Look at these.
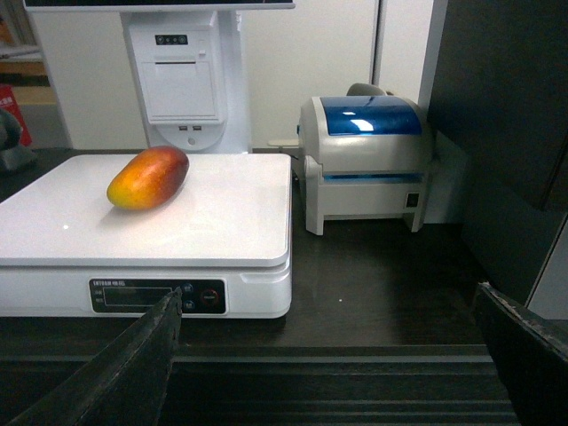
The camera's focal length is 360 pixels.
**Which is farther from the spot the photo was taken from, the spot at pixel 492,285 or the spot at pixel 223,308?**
The spot at pixel 492,285

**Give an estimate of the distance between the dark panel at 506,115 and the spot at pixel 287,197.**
24.3 cm

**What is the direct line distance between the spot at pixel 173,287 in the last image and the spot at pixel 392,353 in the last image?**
22.5 cm

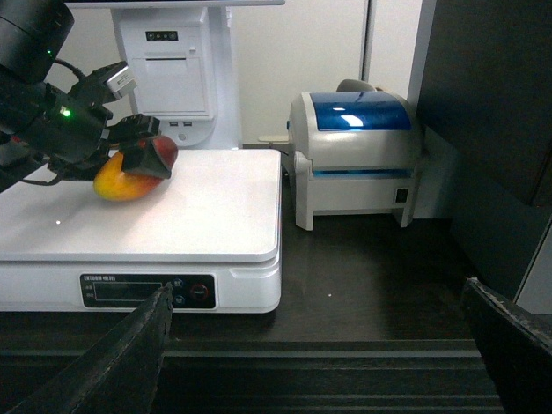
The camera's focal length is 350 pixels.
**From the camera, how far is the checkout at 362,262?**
46.1 cm

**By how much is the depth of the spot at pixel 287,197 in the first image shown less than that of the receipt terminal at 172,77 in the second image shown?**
11.4 cm

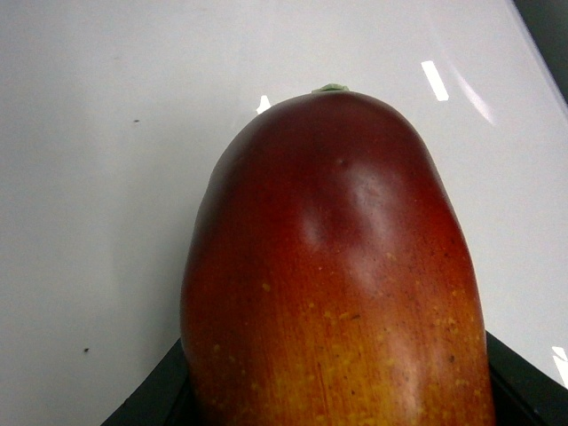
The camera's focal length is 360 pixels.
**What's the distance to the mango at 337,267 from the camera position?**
6.2 cm

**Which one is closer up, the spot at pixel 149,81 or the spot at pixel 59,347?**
The spot at pixel 59,347

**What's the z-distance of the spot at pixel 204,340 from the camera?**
6.1 cm

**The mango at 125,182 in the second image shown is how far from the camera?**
37.9 cm

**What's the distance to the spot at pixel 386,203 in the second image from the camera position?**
50.7 cm

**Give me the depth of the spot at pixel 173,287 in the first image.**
33.8 cm

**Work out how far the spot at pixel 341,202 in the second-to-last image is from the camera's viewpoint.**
50.2 cm

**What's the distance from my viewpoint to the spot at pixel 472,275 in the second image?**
43.2 cm

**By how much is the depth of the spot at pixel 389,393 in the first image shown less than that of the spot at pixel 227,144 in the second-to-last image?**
27.1 cm

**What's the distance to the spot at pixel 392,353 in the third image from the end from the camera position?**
35.9 cm

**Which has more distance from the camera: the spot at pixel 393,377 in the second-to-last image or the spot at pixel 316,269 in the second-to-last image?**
The spot at pixel 316,269 in the second-to-last image

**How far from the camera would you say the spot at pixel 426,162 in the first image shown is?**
47.7 cm

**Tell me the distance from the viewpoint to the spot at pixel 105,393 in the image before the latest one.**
6.9 cm

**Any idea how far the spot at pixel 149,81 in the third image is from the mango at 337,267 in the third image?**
10.3 cm

